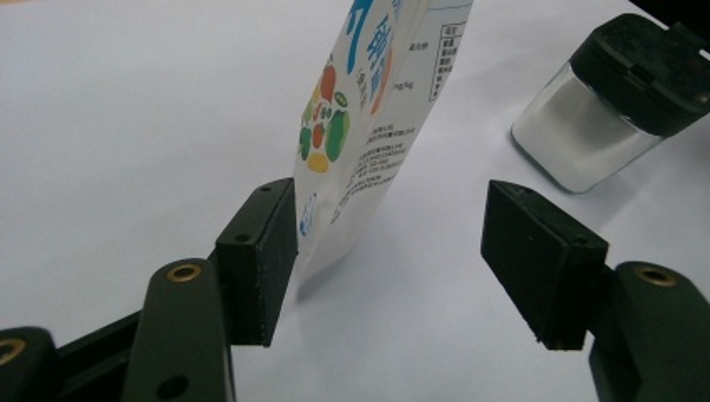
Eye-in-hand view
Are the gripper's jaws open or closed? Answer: The jaws are open, with a wide gap between them.
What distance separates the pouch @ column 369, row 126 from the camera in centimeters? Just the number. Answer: 12.0
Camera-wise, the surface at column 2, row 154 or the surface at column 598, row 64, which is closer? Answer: surface at column 2, row 154
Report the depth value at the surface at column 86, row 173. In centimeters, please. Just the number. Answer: 17.8
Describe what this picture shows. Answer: Two black gripper jaws reach over a white surface toward a printed white packet with colourful fruit and vegetable pictures, with a clear container of white contents and a black top at the upper right.
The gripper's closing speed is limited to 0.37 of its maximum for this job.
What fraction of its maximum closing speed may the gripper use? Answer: The gripper may use up to 0.37 of its maximum closing speed.
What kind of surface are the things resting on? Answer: They are resting on a plain, smooth white surface.
